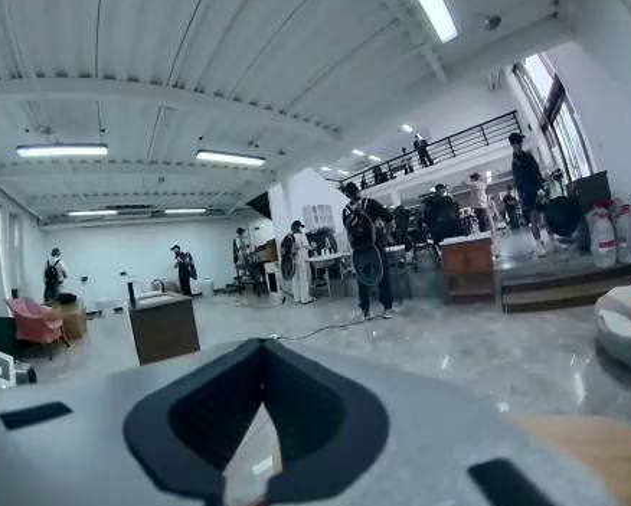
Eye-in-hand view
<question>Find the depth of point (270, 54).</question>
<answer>approx. 62.9 inches</answer>
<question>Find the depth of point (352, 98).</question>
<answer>approx. 105.4 inches</answer>
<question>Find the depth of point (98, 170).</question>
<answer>approx. 88.7 inches</answer>
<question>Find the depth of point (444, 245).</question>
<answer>approx. 101.9 inches</answer>
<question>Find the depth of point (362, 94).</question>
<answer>approx. 103.3 inches</answer>
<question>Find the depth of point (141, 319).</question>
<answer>approx. 47.4 inches</answer>
